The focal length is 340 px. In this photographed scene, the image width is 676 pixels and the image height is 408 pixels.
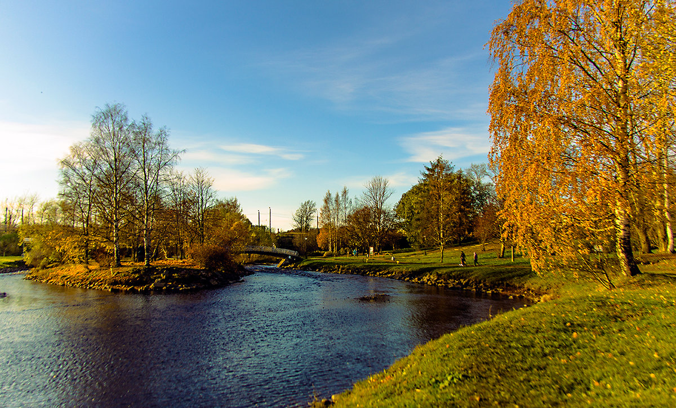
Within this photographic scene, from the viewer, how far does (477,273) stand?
32750 mm

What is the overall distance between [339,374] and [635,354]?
26.1 ft

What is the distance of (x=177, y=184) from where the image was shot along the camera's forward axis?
4584cm

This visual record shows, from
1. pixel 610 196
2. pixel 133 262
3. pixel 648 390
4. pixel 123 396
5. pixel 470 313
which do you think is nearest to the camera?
pixel 648 390

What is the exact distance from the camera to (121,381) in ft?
37.4

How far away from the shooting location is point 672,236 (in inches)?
1061

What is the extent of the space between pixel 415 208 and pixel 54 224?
188 ft

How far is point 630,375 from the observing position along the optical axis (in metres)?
6.67

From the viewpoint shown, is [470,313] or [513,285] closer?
[470,313]

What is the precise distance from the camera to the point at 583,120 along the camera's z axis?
49.0 ft

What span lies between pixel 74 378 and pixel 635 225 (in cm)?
3198

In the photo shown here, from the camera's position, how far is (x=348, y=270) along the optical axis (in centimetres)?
4828

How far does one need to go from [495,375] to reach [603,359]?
8.38 feet

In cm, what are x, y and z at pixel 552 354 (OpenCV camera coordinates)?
(530, 372, 851)

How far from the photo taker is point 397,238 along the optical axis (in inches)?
3017

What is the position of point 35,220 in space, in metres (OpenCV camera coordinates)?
(-67.34, 3.57, 76.69)

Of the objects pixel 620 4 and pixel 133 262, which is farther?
pixel 133 262

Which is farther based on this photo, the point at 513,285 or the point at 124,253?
the point at 124,253

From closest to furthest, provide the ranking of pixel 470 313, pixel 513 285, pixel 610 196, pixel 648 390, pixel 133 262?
pixel 648 390
pixel 610 196
pixel 470 313
pixel 513 285
pixel 133 262

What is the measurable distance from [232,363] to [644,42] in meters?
20.2

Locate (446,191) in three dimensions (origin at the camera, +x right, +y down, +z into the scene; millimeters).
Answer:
(16933, -1979, 53844)

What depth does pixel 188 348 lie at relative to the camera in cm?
1457

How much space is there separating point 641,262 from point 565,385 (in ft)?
79.1
